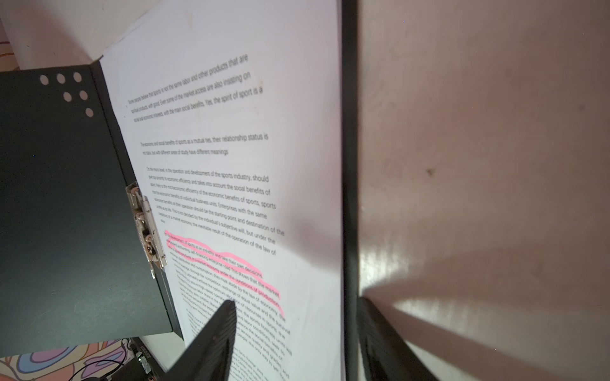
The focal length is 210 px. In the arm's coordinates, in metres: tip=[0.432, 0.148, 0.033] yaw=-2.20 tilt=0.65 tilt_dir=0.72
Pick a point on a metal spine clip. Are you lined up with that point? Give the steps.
Metal spine clip: pixel (138, 201)
Spot straight below the gripper: (315, 284)
Gap right in the image ≈ -0.200 m
Gap up in the image ≈ -0.002 m
Image right, in the arm's axes = (cos(yaw), sin(yaw)) = (cos(-2.20), sin(-2.20)) = (-0.589, -0.808)
Image up, in the arm's axes = (-sin(yaw), cos(yaw)) = (0.808, -0.589)
Move = gap right * image right + gap up * image up = -0.200 * (-0.589, -0.808) + (-0.002) * (0.808, -0.589) = (0.116, 0.163) m
Target = tip + move = (0.432, 0.148) + (0.116, 0.163) = (0.548, 0.311) m
Length of the move = sqrt(0.116^2 + 0.163^2) = 0.200 m
Lined up (within 0.02 m)? 0.200 >= 0.02, so no
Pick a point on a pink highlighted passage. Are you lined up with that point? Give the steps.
Pink highlighted passage: pixel (189, 243)
Spot straight below the gripper: (315, 284)
Gap right in the image ≈ -0.122 m
Gap up in the image ≈ -0.022 m (as if seen from straight overhead; perspective puts the point's pixel above the landing spot)
Image right, in the arm's axes = (cos(yaw), sin(yaw)) = (cos(-2.20), sin(-2.20)) = (-0.589, -0.808)
Image up, in the arm's axes = (-sin(yaw), cos(yaw)) = (0.808, -0.589)
Move = gap right * image right + gap up * image up = -0.122 * (-0.589, -0.808) + (-0.022) * (0.808, -0.589) = (0.054, 0.112) m
Target = tip + move = (0.432, 0.148) + (0.054, 0.112) = (0.486, 0.260) m
Length of the move = sqrt(0.054^2 + 0.112^2) = 0.124 m
Lined up (within 0.02 m)? 0.124 >= 0.02, so no
